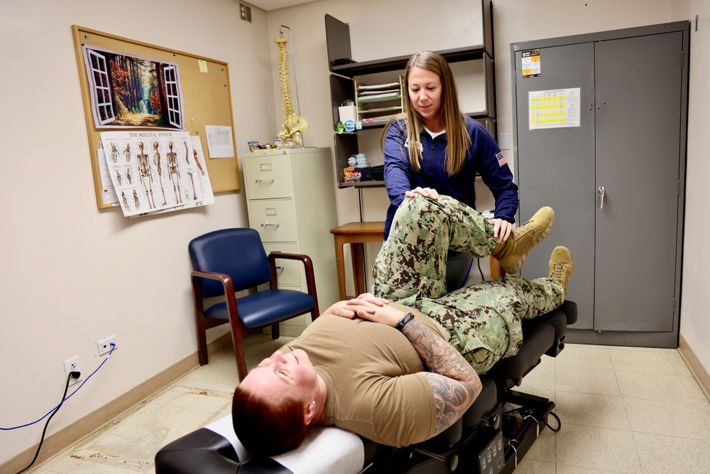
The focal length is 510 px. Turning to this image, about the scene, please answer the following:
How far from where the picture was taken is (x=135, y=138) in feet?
8.71

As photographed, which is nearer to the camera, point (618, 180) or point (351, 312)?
point (351, 312)

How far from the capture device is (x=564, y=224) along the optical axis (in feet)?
9.67

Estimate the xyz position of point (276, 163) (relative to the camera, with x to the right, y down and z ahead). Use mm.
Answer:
(-508, -474, 3283)

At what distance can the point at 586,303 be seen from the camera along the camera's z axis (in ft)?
9.82

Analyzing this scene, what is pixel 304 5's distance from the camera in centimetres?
373

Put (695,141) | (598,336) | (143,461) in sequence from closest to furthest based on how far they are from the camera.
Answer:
(143,461) → (695,141) → (598,336)

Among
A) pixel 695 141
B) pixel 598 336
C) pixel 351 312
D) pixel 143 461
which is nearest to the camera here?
pixel 351 312

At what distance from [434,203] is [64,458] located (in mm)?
1931

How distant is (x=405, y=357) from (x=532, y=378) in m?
1.51

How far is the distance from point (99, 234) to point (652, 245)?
2934mm

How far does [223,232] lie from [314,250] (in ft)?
2.18

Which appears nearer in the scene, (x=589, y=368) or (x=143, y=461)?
(x=143, y=461)

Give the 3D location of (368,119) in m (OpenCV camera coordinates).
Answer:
(0.09, -0.78, 3.39)

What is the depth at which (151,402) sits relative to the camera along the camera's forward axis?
105 inches

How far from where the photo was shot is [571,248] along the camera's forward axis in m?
2.96

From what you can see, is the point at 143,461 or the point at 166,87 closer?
the point at 143,461

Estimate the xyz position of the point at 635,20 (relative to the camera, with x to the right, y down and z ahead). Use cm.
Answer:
(166, -128, 300)

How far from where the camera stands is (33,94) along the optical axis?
218 cm

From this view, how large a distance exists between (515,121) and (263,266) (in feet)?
5.77

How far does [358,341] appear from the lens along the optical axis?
4.58 feet

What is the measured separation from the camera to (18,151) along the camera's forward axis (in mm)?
2117

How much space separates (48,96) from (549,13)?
9.27ft
